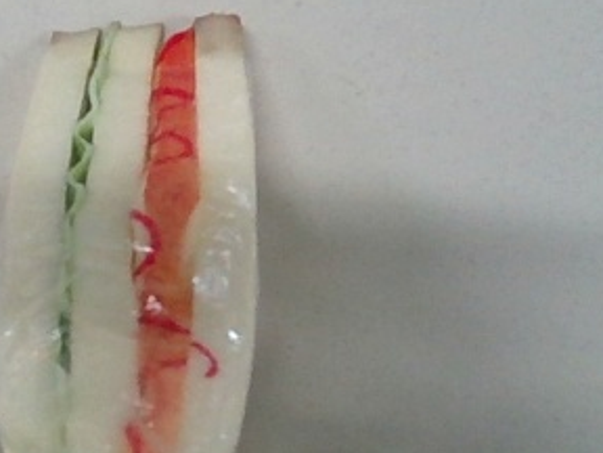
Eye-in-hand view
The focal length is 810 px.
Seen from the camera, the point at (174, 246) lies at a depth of 14.0 cm.
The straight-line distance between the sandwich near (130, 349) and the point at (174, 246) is 2.0 cm.
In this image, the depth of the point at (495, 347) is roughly 22.6 cm.
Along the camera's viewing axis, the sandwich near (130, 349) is 13.2 cm out.
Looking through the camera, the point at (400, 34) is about 20.4 cm away.
